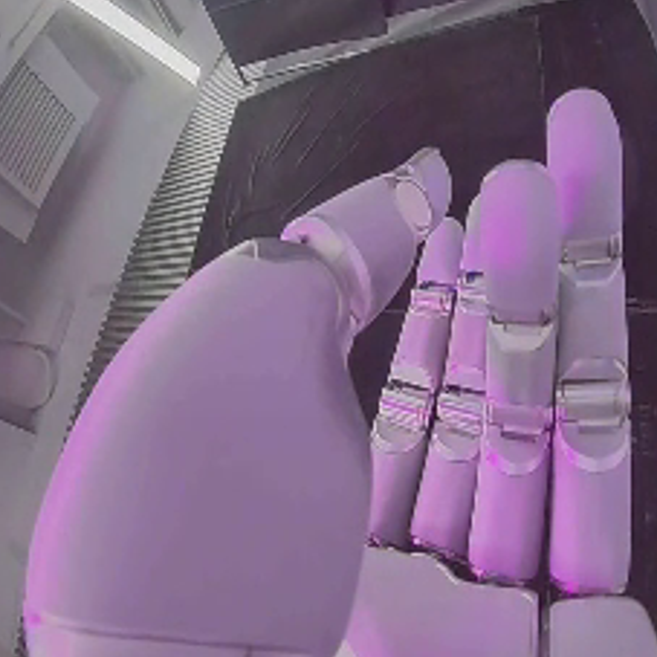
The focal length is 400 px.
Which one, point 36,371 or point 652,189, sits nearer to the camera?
point 652,189

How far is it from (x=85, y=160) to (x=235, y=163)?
939 millimetres

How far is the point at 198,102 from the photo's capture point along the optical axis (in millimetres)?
1647

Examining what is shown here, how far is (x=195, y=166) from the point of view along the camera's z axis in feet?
4.755

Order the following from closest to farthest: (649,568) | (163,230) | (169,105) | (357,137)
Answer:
(649,568)
(357,137)
(163,230)
(169,105)

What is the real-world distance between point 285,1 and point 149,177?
39.59 inches

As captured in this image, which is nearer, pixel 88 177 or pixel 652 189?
pixel 652 189

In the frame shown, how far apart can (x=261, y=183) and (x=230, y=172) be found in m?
0.185

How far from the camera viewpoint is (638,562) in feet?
1.665

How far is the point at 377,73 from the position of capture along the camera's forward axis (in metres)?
1.106

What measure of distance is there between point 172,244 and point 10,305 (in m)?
0.786

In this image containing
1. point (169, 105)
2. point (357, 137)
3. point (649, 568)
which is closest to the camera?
point (649, 568)

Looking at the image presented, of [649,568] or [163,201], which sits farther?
[163,201]

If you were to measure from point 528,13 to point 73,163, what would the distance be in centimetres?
191.5

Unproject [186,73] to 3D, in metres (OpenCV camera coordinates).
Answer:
(-0.690, -0.989, 1.693)

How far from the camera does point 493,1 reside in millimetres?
991

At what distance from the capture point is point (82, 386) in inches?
56.21

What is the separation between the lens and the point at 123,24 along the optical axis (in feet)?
4.602

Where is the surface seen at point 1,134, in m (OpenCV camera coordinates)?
(-1.427, -0.669, 1.289)

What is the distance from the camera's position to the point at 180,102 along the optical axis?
180.2 cm

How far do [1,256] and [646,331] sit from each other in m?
2.130

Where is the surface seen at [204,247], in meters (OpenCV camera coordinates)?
(-0.393, -0.205, 1.200)

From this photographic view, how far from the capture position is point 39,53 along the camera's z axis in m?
1.407
